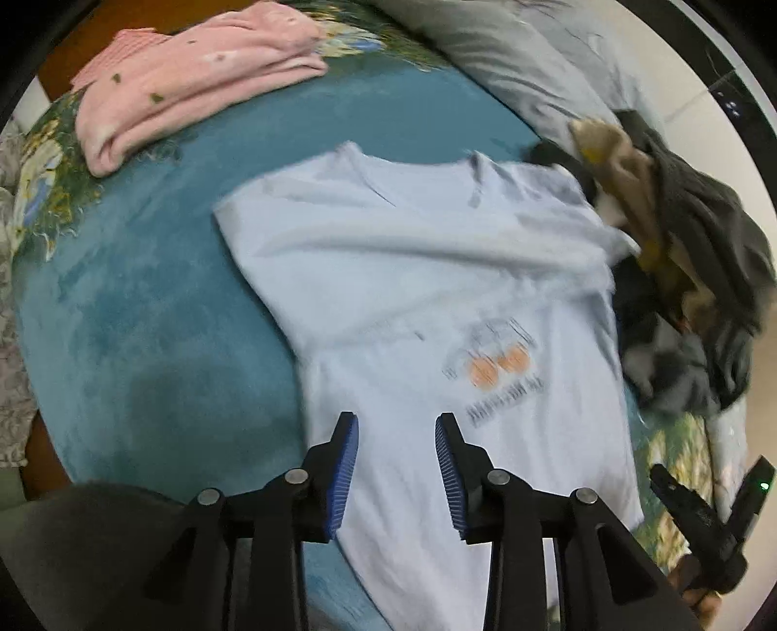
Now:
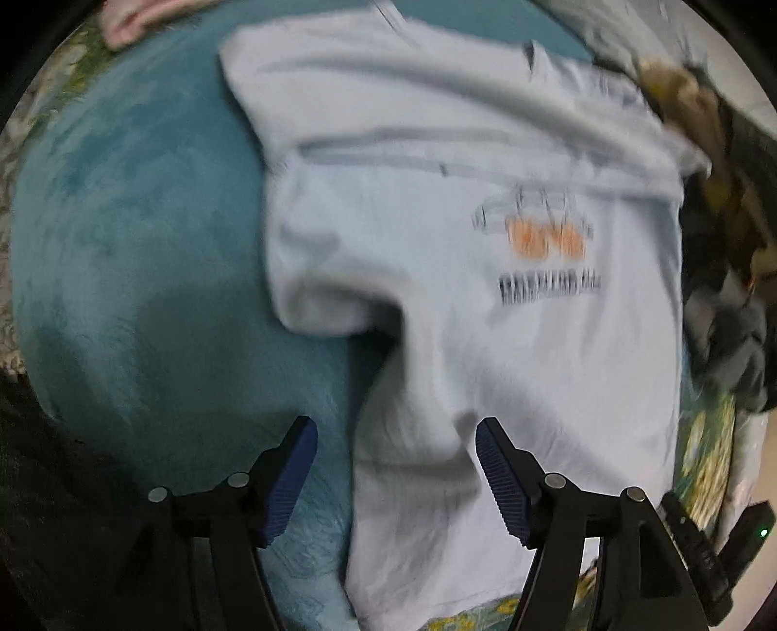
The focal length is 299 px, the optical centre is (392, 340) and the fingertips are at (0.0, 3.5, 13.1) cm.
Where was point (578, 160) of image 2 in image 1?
[521, 283]
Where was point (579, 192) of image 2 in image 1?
[522, 314]
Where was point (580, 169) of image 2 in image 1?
[523, 291]
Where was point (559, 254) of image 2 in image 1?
[508, 375]
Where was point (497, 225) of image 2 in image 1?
[461, 369]
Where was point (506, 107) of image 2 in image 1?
[459, 258]
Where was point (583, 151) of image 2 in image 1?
[524, 274]
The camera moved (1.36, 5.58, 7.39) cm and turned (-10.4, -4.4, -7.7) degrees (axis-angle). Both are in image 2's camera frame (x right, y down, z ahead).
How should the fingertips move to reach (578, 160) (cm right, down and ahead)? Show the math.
In image 1: (521, 283)
Lens distortion: too large to triangulate
Depth by eye ≈ 15.4 cm
Right of the camera ≈ 13.3 cm
Down from the camera ≈ -12.9 cm
From the fingertips = (right, down, depth) − fingertips = (13.3, -12.9, 15.4) − (0.0, 3.5, 13.1) = (13.3, -16.4, 2.3) cm
Between the fingers? no
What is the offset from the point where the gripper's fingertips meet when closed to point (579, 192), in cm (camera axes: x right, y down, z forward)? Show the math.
In image 1: (522, 314)
Lens distortion: too large to triangulate
Depth by eye ≈ 15.7 cm
Right of the camera ≈ 12.8 cm
Down from the camera ≈ -10.1 cm
From the fingertips = (right, down, depth) − fingertips = (12.8, -10.1, 15.7) − (0.0, 3.5, 13.1) = (12.8, -13.6, 2.6) cm
Between the fingers? no
